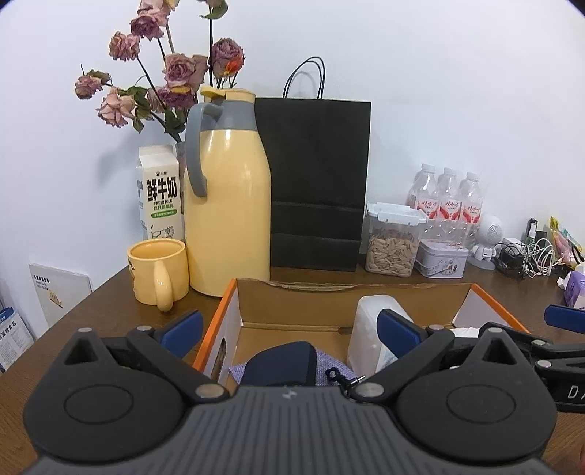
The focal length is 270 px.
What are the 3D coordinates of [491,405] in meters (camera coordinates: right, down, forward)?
(0.047, 0.038, 0.043)

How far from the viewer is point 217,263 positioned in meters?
0.40

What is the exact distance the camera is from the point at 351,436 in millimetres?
44

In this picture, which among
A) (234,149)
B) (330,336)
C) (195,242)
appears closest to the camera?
(330,336)

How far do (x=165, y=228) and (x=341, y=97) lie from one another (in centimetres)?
46.9

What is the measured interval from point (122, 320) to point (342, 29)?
0.73m

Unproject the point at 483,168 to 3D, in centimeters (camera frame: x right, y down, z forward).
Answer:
(50.0, -19.7, 56.3)

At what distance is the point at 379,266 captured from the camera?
0.52 m

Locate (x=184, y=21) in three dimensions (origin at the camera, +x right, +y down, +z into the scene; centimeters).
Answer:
(-27.5, -57.5, 48.7)

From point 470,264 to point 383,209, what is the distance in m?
0.32

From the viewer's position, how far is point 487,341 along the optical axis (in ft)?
0.24

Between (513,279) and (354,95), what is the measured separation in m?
0.59

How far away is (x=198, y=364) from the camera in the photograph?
0.18 metres

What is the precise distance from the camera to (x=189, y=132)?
306 mm

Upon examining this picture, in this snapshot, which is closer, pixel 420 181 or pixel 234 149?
pixel 234 149

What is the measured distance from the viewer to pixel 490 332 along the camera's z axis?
0.254ft

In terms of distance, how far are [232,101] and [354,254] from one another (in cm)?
35.5

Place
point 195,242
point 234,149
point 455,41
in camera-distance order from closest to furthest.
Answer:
point 234,149 → point 195,242 → point 455,41

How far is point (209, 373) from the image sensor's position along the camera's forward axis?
19.9 cm

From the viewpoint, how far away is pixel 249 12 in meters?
0.48

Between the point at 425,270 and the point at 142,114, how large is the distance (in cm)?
64.6

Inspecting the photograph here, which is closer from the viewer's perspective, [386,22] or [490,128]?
[386,22]

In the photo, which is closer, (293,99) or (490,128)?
(293,99)
